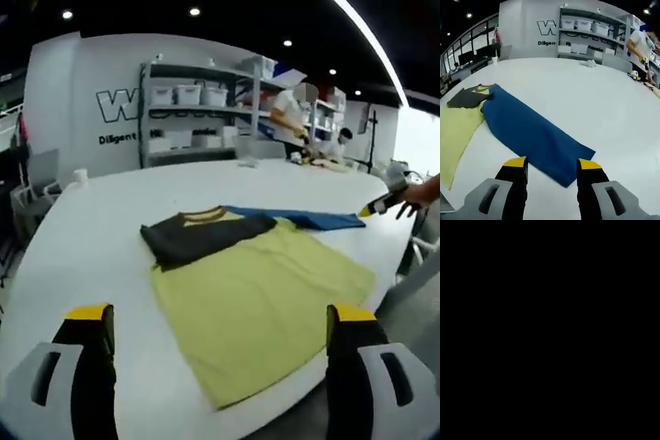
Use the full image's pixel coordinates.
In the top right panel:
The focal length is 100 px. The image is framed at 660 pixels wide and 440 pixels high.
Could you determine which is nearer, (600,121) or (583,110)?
(600,121)

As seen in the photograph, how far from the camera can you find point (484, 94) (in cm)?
32.0

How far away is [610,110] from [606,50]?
2.09 m

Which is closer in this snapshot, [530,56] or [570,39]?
[570,39]

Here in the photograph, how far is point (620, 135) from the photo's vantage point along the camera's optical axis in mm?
189

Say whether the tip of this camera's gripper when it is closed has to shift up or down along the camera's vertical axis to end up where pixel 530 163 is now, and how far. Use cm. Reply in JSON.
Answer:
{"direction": "down", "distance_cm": 3.2}

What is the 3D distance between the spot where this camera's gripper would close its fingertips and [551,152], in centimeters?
4.4

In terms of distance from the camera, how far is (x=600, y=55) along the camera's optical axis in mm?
1678

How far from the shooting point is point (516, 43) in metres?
2.03

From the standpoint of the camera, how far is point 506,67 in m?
0.64

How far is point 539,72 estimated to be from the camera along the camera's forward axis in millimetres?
512

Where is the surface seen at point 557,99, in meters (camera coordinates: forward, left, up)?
(0.299, -0.022, 0.032)

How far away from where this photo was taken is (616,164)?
0.13 meters

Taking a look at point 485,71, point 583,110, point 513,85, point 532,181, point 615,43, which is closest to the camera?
point 532,181

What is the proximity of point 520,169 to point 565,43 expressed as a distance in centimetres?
268.9

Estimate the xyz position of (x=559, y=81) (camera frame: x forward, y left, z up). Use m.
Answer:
(0.409, -0.043, 0.123)

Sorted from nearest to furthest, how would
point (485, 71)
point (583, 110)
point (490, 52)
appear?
1. point (583, 110)
2. point (485, 71)
3. point (490, 52)

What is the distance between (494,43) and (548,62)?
90.51 inches

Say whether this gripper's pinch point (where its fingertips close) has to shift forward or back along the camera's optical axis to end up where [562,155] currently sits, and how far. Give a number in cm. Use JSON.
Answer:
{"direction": "forward", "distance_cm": 3.4}

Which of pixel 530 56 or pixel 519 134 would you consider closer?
pixel 519 134

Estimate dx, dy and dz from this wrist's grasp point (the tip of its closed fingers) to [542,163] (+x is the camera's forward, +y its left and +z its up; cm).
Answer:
(2.4, 2.6, -3.0)

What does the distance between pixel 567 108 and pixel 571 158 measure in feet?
0.47

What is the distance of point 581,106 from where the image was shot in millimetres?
274

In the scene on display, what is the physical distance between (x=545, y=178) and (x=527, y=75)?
0.47 m

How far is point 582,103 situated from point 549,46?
2521 mm

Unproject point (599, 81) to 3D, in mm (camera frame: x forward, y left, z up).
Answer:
(453, -261, 157)

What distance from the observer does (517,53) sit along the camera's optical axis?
2274 mm
